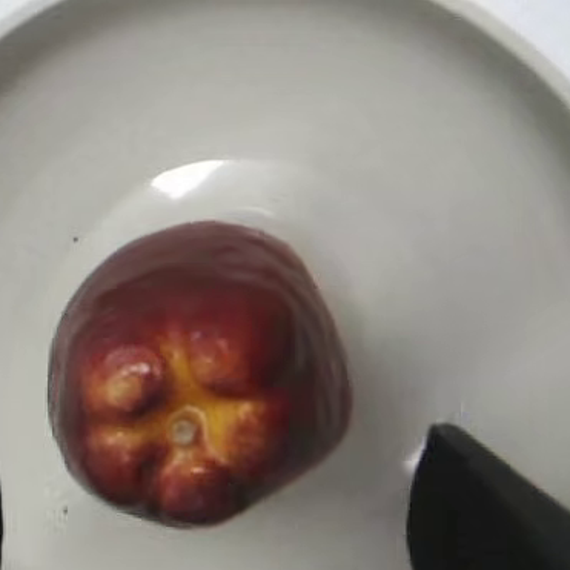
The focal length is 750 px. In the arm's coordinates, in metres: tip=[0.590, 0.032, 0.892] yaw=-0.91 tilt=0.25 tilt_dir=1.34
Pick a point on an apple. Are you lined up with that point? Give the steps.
Apple: at (197, 371)
Where the gripper would land: (232, 429)
Offset right in the picture ≈ -0.007 m
Offset up in the picture ≈ 0.012 m
Picture right, in the arm's axes = (cos(yaw), sin(yaw)) = (cos(-0.91), sin(-0.91)) = (0.614, -0.790)
Picture up, in the arm's axes = (-sin(yaw), cos(yaw)) = (0.790, 0.614)
Move = offset right × picture right + offset up × picture up = -0.007 × (0.614, -0.790) + 0.012 × (0.790, 0.614) = (0.005, 0.013) m
New position = tip + move = (0.590, 0.032) + (0.005, 0.013) = (0.595, 0.045) m
Distance to move = √(0.005² + 0.013²) = 0.014 m
Lined up (within 0.02 m)? 0.014 < 0.02, so yes
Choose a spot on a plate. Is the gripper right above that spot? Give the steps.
Plate: at (523, 225)
Where the gripper would land: (232, 429)
Offset right in the picture ≈ 0.070 m
Offset up in the picture ≈ 0.034 m
Picture right, in the arm's axes = (cos(yaw), sin(yaw)) = (cos(-0.91), sin(-0.91)) = (0.614, -0.790)
Picture up, in the arm's axes = (-sin(yaw), cos(yaw)) = (0.790, 0.614)
Move = offset right × picture right + offset up × picture up = 0.070 × (0.614, -0.790) + 0.034 × (0.790, 0.614) = (0.070, -0.034) m
New position = tip + move = (0.590, 0.032) + (0.070, -0.034) = (0.660, -0.002) m
Distance to move = √(0.070² + (-0.034)²) = 0.078 m
Lined up (within 0.02 m)? 0.078 ≥ 0.02, so no
